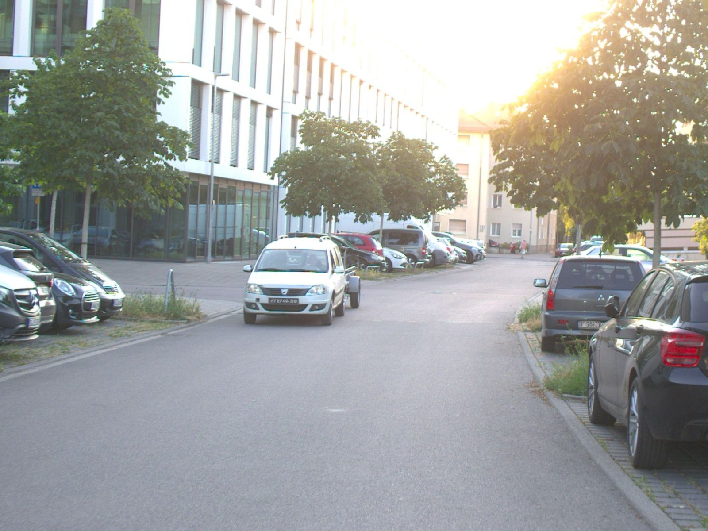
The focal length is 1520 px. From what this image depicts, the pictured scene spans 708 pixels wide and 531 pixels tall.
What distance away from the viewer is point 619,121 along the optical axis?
647 inches

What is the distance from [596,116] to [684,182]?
1151mm

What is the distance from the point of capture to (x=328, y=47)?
74286mm

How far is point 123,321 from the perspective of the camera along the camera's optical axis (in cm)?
2795

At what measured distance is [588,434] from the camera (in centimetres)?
1260

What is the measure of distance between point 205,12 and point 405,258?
13628mm

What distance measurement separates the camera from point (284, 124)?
6809 cm

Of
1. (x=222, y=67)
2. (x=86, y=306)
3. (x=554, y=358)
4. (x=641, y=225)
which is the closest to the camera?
(x=641, y=225)

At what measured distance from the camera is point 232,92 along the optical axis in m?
59.5

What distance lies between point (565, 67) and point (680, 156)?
189 centimetres

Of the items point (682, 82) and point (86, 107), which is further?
point (86, 107)

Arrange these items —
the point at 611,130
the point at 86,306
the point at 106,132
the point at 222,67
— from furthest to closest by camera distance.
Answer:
the point at 222,67
the point at 106,132
the point at 86,306
the point at 611,130

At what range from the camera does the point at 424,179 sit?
63.8m

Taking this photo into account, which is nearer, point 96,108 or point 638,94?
point 638,94

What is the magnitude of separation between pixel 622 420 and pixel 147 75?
704 inches

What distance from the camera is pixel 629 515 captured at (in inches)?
352

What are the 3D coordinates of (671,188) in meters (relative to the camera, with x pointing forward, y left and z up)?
(16.06, -3.37, 0.82)

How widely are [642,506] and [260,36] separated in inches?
2166

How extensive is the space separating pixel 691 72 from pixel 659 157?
95cm

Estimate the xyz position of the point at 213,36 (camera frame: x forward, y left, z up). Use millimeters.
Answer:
(57495, 5323, 8615)

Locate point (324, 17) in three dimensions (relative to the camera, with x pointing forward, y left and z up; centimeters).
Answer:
(7317, 142, 1191)

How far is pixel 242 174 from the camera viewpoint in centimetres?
6043

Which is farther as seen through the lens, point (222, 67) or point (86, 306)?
point (222, 67)
